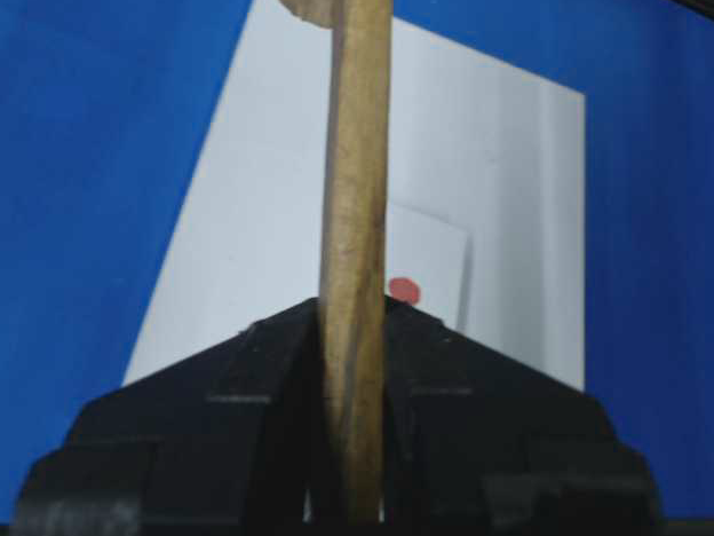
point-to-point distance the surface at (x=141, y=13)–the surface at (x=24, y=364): 20.2 cm.
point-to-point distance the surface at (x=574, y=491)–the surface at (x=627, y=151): 44.6 cm.
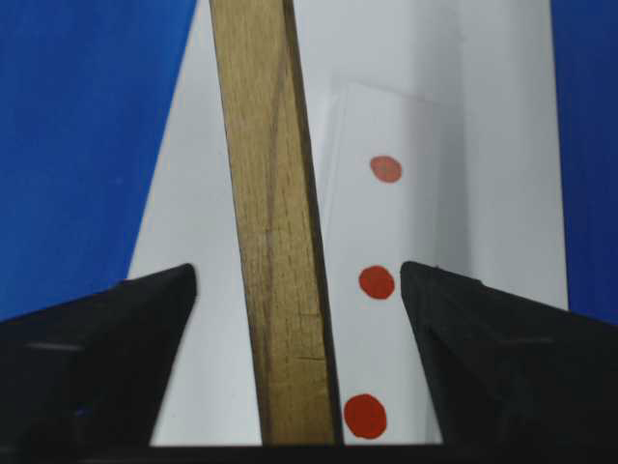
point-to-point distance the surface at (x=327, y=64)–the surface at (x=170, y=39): 8.7 cm.
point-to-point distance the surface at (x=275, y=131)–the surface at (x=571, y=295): 25.5 cm.
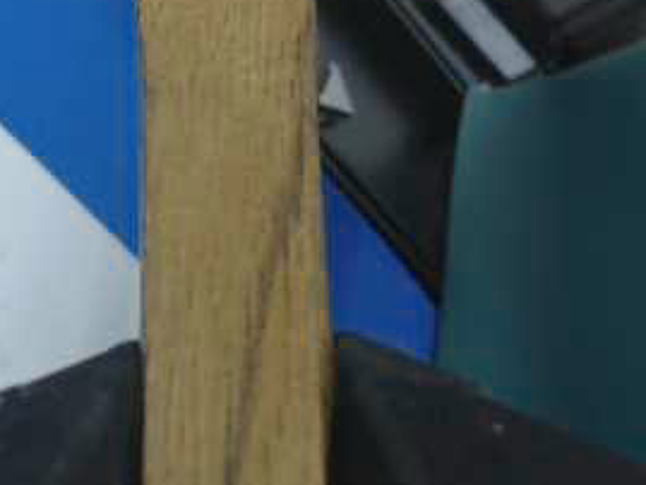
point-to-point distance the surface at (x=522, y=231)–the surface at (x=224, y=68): 52.5 cm.
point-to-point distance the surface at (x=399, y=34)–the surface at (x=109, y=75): 19.2 cm.
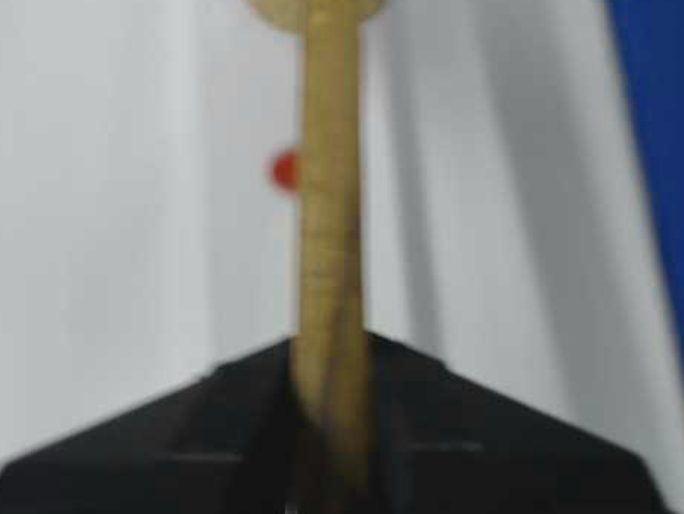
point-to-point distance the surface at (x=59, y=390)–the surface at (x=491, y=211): 14.0 cm.
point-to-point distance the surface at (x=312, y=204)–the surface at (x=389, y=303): 15.2 cm.
